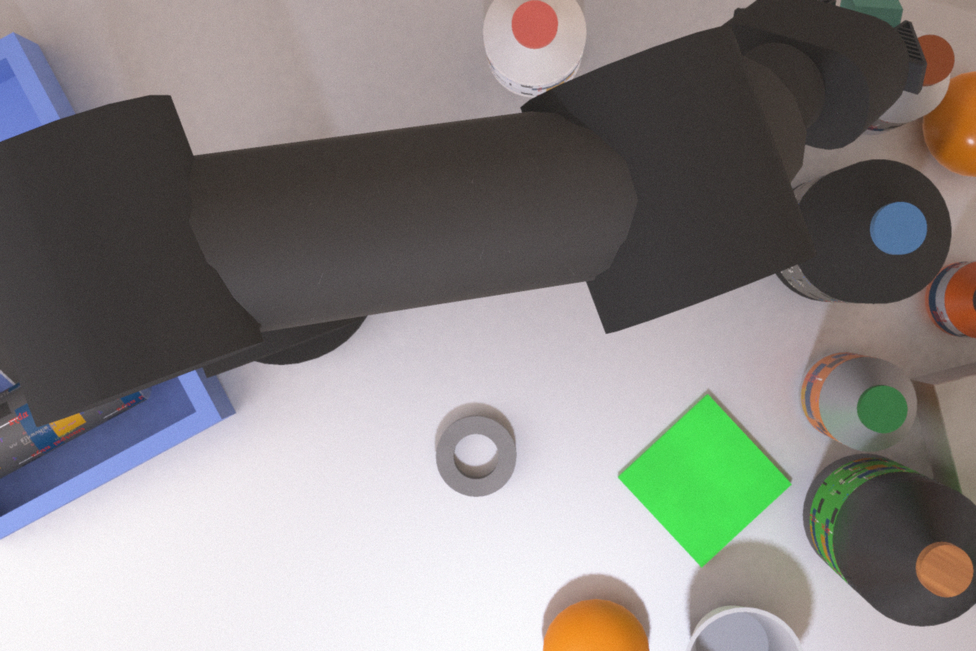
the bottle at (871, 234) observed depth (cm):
127
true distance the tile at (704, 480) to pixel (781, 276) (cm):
15
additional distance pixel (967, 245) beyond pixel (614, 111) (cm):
59
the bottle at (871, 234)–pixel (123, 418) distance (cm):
58
